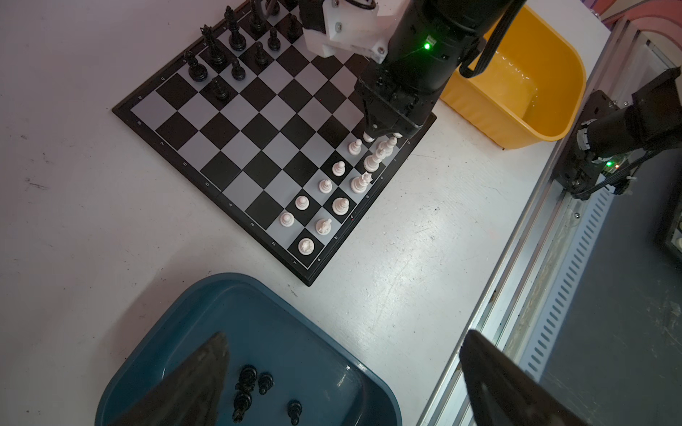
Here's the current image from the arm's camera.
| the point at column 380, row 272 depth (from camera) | 12.5 in |
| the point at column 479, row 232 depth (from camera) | 14.0 in |
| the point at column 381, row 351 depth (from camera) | 12.1 in |
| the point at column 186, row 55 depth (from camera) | 10.1 in |
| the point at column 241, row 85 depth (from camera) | 11.6 in |
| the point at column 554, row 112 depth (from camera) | 14.2 in |
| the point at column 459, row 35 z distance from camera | 6.2 in |
